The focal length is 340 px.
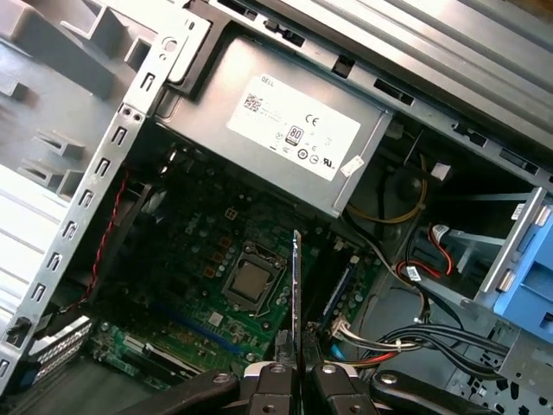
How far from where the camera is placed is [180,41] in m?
0.210

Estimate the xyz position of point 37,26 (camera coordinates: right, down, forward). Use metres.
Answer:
(-0.173, -0.135, 0.246)

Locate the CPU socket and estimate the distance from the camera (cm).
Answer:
[250,281], 36.4 cm

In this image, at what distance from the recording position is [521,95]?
38.1 cm

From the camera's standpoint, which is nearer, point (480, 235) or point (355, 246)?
point (480, 235)

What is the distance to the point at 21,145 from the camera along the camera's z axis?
1.220ft

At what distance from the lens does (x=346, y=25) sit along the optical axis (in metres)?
0.376

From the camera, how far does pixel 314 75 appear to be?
0.729ft

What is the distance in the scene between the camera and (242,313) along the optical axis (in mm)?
371

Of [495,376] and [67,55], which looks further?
[67,55]

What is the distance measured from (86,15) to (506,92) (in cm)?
47.2

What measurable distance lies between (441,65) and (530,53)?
101mm

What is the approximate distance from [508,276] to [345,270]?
6.12 inches

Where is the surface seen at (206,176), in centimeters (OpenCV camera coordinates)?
(-7.4, -3.8, 36.7)

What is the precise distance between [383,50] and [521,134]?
21.5 centimetres

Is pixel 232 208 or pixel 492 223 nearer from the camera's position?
pixel 492 223

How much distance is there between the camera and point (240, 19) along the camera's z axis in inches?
8.38

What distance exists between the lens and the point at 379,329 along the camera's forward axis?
388 mm
